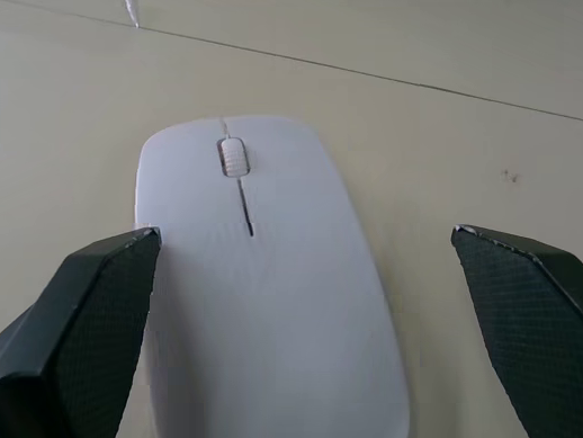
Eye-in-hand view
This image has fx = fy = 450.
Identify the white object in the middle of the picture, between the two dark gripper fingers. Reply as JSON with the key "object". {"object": "computer mouse"}
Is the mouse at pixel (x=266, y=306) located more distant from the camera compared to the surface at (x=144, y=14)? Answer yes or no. no
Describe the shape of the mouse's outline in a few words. Elongated with rounded corners
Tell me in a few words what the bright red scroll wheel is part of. The scroll wheel is white, not red; it's part of a mouse.
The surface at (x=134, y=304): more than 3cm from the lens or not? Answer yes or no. yes
